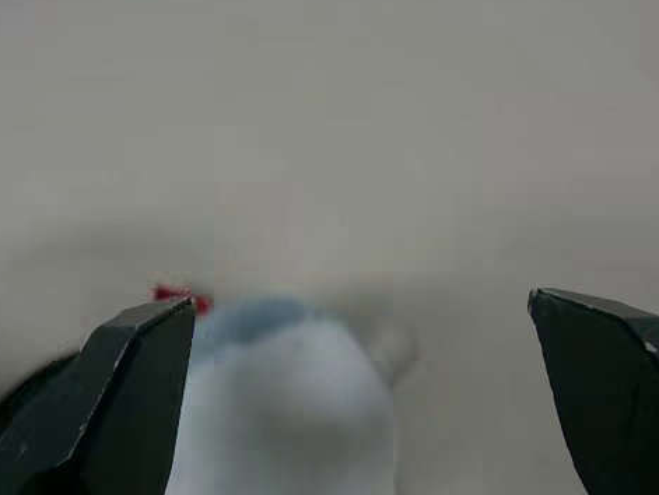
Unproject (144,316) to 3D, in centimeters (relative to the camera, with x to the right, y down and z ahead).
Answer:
(-2.8, 1.1, 8.2)

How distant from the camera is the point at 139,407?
0.07m

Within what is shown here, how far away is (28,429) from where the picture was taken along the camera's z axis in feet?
0.20

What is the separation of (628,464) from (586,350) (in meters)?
0.02

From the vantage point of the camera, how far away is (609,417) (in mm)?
81

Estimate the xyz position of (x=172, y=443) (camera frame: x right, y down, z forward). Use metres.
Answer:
(-0.025, 0.032, 0.088)

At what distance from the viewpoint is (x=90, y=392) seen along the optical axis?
6.4 centimetres

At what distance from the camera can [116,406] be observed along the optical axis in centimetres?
6.5

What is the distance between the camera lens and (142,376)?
2.89 inches

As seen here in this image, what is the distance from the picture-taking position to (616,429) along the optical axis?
0.261 feet

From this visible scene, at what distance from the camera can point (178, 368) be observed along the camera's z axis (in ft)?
0.30

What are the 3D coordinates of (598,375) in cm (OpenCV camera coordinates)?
(4.0, 1.9, 8.4)

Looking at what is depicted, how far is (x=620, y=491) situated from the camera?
0.08 meters
